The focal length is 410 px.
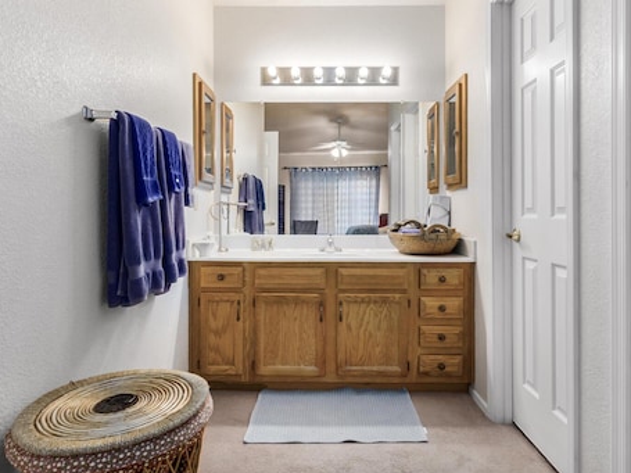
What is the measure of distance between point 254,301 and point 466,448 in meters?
1.32

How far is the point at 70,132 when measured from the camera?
132 centimetres

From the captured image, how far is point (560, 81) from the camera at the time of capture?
1.60 meters

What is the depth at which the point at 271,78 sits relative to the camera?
116 inches

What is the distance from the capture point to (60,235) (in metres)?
1.28

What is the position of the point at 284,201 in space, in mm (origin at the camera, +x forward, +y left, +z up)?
(2996, 220, 258)

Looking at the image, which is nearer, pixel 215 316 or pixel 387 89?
pixel 215 316

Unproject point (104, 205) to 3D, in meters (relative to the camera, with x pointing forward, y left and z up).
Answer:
(1.53, 0.78, 0.12)

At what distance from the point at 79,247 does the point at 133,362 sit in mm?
642

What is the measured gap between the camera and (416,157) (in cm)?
293

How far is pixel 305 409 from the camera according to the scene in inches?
89.1

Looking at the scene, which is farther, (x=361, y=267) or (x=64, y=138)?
(x=361, y=267)

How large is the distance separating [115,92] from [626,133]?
1711 mm

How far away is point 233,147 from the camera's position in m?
2.96

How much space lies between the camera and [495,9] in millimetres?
2016

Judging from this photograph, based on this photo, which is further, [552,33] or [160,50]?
[160,50]

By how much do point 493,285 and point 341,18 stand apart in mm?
2097

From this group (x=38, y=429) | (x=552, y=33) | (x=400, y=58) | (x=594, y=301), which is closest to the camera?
(x=38, y=429)

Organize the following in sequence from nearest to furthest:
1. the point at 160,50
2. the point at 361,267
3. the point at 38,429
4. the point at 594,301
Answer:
the point at 38,429 → the point at 594,301 → the point at 160,50 → the point at 361,267

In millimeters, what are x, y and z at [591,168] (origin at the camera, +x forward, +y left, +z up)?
(1240, -848, 210)

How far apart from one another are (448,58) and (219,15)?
5.44 feet

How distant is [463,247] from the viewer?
2.54 metres

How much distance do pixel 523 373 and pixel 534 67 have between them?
1.43 metres
